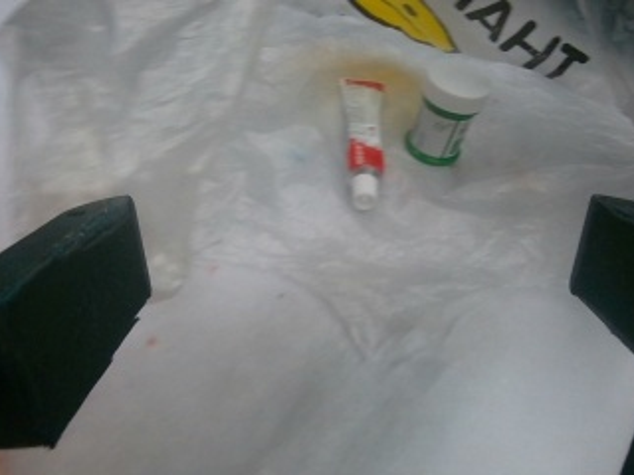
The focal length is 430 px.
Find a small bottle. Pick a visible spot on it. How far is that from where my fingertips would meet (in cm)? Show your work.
Where the fingertips would meet: at (358, 219), depth ≈ 10.8 cm
Small bottle: at (456, 90), depth ≈ 24.4 cm
Forward = object depth − fingertip depth = 24.4 − 10.8 = 13.6 cm
Right of the fingertips ≈ 6.2 cm
Down from the fingertips ≈ -8.0 cm
Distance = √(forward² + right² + down²) = √(13.6² + 6.2² + (-8.0)²) = 17.0 cm
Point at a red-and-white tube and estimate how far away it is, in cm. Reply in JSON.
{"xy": [363, 92], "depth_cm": 30.5}
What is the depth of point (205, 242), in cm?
21.8
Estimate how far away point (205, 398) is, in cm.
17.3
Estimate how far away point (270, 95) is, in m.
0.29
